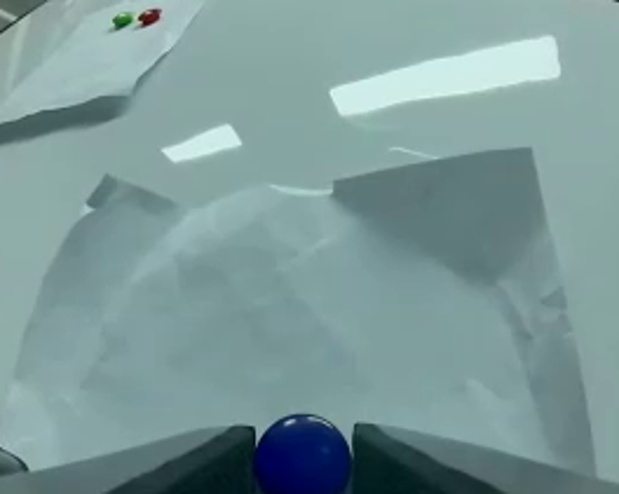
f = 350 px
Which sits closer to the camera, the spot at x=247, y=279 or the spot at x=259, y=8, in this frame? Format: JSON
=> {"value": "spot at x=247, y=279"}
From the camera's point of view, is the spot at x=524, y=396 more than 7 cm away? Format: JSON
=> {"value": true}
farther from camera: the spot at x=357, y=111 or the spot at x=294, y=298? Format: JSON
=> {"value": "spot at x=357, y=111"}
